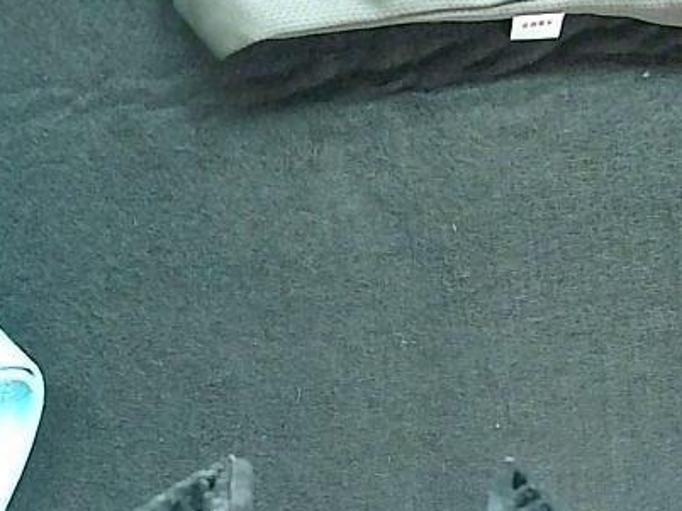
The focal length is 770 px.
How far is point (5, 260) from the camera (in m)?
0.23
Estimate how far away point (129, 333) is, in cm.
23.9
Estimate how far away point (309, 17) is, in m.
0.20
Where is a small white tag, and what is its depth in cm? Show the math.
Position in the image: (530, 26)
Edge pixels: (511, 27), (560, 27)
Apparent size = 560 − 511 = 49 px
Physical size ≈ 1.3 cm
Depth = focal length × physical size / apparent size = 770 × 1.3 / 49 = 20.4 cm
